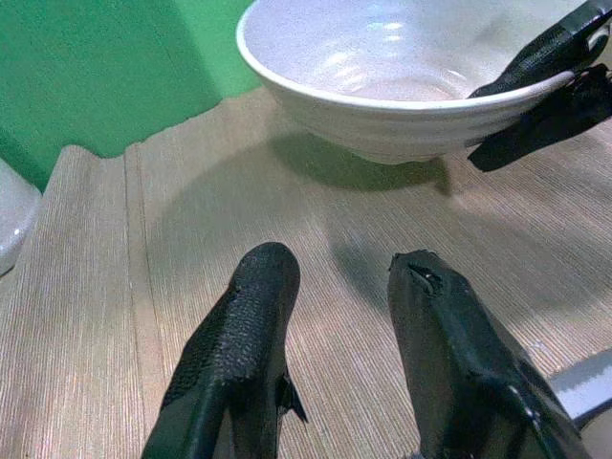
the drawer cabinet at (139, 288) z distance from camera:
Drawer cabinet not visible.
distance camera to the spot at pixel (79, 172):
13 in.
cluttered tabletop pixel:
Cluttered tabletop not found.
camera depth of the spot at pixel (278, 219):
10 in.
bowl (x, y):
(402, 67)
